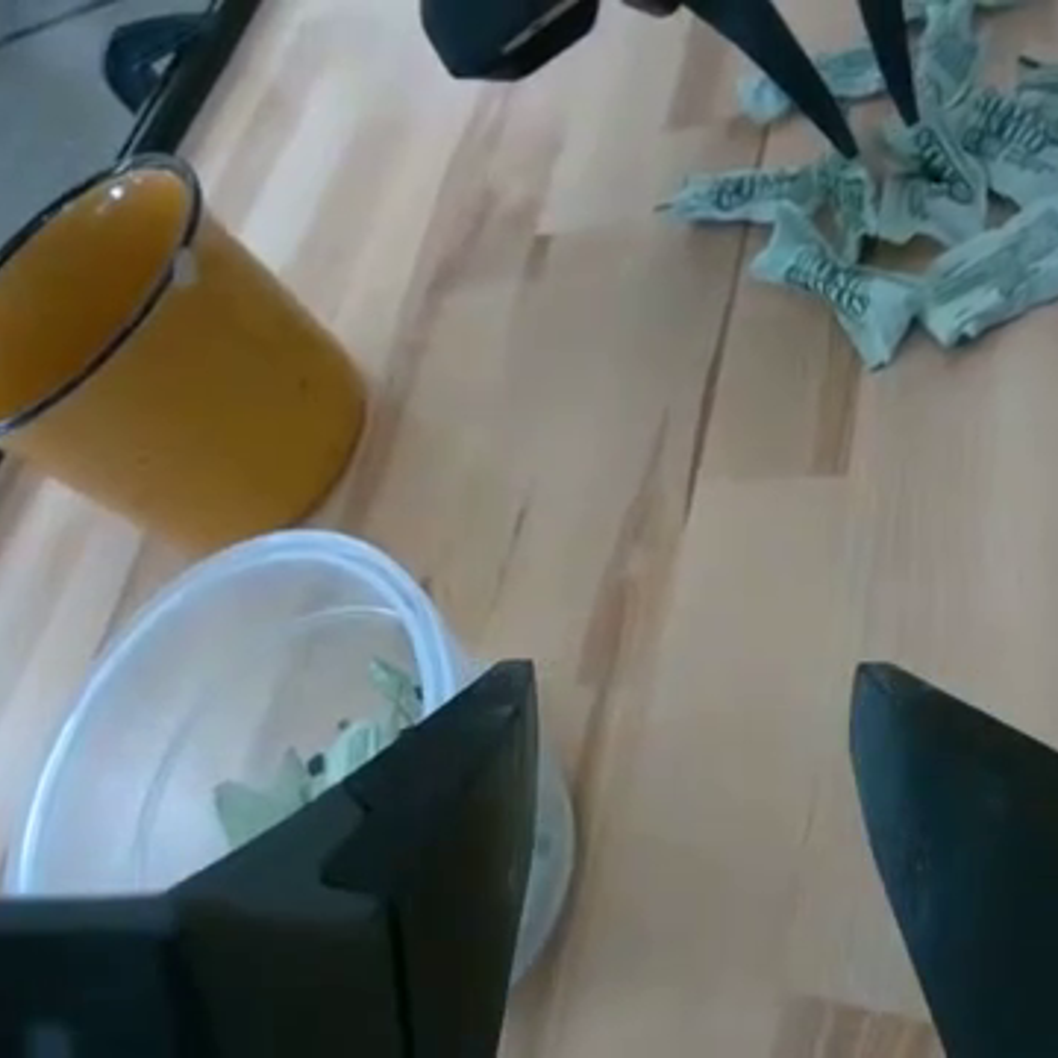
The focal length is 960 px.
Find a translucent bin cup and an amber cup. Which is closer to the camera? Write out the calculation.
Translucent bin cup: pixel (233, 674), depth ~ 22.6 cm
Amber cup: pixel (136, 362), depth ~ 26.8 cm
Compare the depths: 22.6 < 26.8
Answer: translucent bin cup
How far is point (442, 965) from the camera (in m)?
0.07
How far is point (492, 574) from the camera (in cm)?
29.0
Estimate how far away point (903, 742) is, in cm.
9.0
